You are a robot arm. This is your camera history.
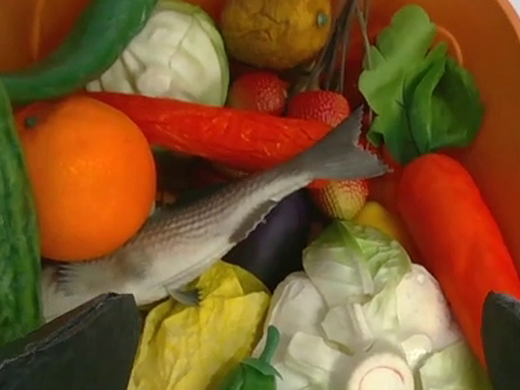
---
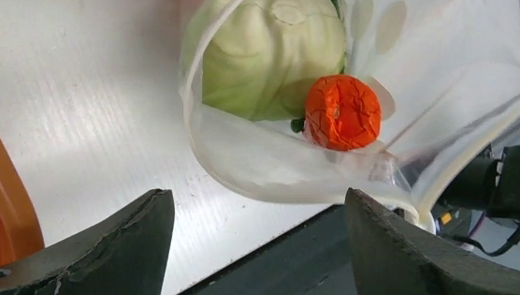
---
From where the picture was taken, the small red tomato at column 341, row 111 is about 19.5 cm away.
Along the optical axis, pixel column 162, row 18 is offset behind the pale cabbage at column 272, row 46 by 10.3 cm.
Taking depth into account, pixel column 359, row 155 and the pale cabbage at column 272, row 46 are 7.0 cm apart.
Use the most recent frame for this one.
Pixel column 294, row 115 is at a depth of 22.4 cm.
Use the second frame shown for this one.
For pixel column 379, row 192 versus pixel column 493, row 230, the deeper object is pixel column 493, row 230.
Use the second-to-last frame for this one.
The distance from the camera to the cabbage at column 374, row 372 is 25.1 cm.
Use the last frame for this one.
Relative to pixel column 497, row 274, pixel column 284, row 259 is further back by 31.0 cm.
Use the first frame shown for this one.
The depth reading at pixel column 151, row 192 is 28.4 cm.
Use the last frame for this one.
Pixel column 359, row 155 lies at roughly 19.3 cm from the camera.
